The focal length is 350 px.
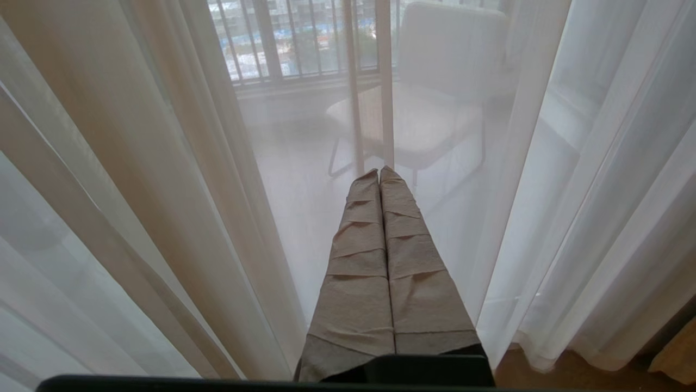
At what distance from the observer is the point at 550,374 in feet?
3.616

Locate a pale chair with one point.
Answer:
[429, 103]

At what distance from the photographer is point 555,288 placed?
3.119ft
